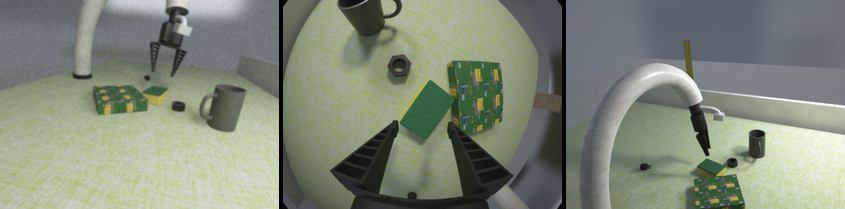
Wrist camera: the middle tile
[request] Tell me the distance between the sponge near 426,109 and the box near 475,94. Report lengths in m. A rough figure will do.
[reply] Approx. 0.11 m.
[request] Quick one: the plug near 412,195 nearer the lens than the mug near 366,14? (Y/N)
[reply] N.
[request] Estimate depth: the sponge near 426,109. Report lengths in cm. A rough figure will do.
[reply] Approx. 18 cm.
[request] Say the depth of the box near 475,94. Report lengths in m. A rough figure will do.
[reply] Approx. 0.20 m.
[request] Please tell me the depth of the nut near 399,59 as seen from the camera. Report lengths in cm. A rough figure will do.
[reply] Approx. 18 cm.
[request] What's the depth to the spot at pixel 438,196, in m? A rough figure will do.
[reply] Approx. 0.28 m.
